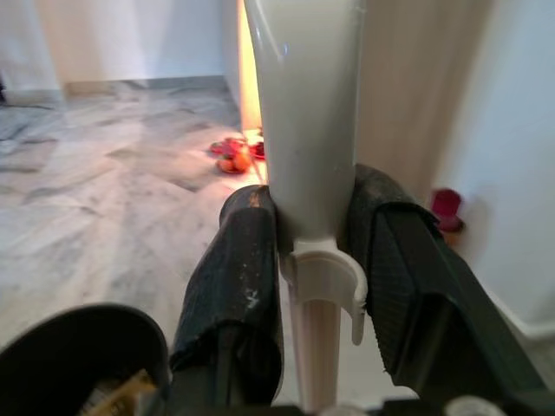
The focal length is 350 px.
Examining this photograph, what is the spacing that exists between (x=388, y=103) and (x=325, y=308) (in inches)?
35.66

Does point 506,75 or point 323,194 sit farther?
point 506,75

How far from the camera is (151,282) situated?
1.075 m

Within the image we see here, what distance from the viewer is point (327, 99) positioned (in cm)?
6.8

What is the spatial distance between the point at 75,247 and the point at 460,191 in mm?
1241

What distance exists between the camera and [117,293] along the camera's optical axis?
1035 mm

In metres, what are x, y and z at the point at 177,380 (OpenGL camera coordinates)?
(-0.020, -0.035, -0.069)

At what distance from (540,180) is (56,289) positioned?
1.313 meters

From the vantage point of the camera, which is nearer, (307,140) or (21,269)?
(307,140)

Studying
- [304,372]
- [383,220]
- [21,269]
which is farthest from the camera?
[21,269]

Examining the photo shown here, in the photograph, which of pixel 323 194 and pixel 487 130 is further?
pixel 487 130

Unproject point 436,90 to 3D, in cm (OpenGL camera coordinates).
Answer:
(41.2, 29.1, -91.6)

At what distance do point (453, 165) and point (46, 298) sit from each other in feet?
4.059

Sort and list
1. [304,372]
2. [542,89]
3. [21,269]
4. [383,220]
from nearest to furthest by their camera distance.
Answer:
1. [383,220]
2. [304,372]
3. [542,89]
4. [21,269]

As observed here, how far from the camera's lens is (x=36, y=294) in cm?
102.5

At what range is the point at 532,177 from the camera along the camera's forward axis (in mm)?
813

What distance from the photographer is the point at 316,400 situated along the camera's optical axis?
0.446 ft

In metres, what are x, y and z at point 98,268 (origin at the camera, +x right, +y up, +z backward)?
(-0.573, -0.210, -1.125)

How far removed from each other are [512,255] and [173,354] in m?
1.005

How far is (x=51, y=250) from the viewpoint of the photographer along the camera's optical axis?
118.8 centimetres

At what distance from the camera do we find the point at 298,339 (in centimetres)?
11.4

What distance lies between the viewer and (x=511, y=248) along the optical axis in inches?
34.27

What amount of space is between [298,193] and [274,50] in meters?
0.029
